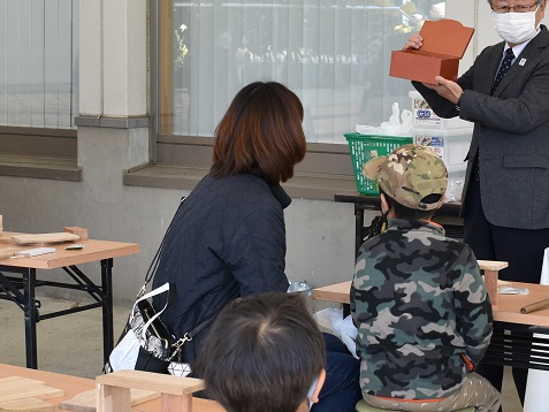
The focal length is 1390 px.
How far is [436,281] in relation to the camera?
3584 mm

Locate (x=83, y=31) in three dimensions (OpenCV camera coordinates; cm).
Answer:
(-107, -97, 782)

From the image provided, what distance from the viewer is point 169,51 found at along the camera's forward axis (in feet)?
26.1

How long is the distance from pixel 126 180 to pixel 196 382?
16.7 ft

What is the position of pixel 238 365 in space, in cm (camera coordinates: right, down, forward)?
(-5, 24, 205)

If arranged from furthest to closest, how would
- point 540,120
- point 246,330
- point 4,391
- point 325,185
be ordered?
point 325,185
point 540,120
point 4,391
point 246,330

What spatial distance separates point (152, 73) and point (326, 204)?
148 centimetres

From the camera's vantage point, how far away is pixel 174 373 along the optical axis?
3.55m

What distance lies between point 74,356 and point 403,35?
2315 millimetres

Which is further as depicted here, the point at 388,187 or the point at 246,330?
the point at 388,187

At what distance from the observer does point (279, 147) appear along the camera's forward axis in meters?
3.70

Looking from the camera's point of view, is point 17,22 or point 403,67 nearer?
point 403,67

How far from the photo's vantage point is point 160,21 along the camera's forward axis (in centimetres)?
791

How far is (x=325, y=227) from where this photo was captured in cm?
705

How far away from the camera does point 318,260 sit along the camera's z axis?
7.10m

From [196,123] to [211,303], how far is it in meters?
4.21

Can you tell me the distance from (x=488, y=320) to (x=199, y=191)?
86 cm

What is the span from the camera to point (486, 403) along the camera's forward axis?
12.3ft

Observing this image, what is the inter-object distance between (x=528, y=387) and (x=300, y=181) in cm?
261

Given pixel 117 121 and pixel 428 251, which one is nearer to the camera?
pixel 428 251

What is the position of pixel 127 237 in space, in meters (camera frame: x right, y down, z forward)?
(-0.82, 0.18, 7.80)

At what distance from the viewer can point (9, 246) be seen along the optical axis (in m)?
5.30

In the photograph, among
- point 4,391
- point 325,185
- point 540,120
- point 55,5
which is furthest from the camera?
point 55,5
